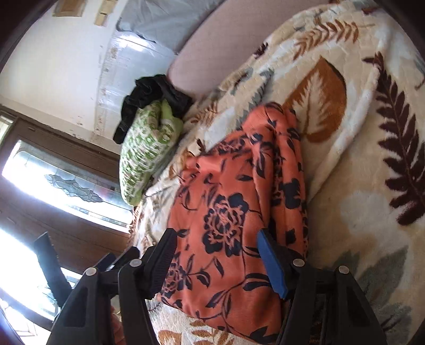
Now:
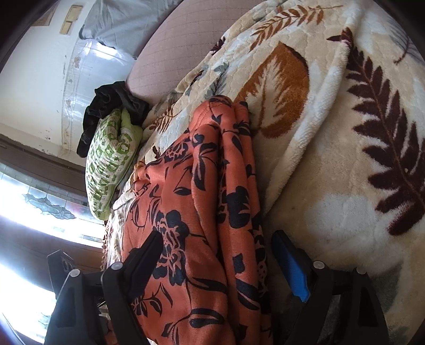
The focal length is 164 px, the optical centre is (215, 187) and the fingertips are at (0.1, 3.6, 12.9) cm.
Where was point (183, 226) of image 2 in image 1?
[245, 207]
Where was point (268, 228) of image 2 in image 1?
[310, 213]
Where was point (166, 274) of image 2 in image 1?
[221, 248]
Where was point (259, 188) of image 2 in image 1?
[305, 182]
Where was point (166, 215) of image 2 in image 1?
[228, 198]
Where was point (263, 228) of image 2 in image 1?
[307, 212]
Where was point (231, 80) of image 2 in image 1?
[278, 87]
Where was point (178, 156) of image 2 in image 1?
[234, 150]
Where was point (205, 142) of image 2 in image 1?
[264, 141]
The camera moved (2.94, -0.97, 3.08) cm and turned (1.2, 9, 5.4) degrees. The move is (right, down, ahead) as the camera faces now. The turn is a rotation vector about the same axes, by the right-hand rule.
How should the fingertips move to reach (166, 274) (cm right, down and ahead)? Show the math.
Match in image 1: (221, 248)
Lens distortion: too large to triangulate
Depth ≈ 12.0 cm
Right of the camera ≈ -4.2 cm
Down from the camera ≈ 7.5 cm
From the fingertips = (right, down, depth) − fingertips = (-4.2, 7.5, 12.0) − (0.1, 3.6, 12.9) = (-4.3, 3.9, -0.9) cm
Would closing now pinch that exact spot? no
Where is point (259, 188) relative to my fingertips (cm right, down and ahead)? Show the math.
Match in image 1: (305, 182)
Lens distortion: too large to triangulate
Depth ≈ 13.2 cm
Right of the camera ≈ 3.7 cm
Down from the camera ≈ 0.1 cm
From the fingertips = (right, down, depth) − fingertips = (3.7, 0.1, 13.2) − (0.1, 3.6, 12.9) = (3.6, -3.5, 0.3) cm
Would closing now pinch that exact spot? no
